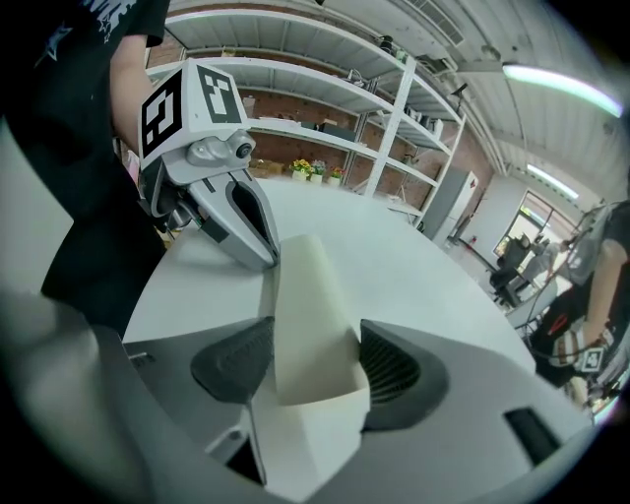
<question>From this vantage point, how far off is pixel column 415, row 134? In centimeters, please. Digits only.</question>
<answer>116.8</answer>
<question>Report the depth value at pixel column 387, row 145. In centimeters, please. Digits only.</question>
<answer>105.0</answer>
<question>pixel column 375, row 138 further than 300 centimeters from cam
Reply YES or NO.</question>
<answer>NO</answer>
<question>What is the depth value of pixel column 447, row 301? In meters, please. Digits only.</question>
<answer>0.190</answer>
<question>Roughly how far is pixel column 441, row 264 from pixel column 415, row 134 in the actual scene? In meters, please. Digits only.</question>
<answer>1.709</answer>
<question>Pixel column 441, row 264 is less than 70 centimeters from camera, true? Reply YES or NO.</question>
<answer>YES</answer>
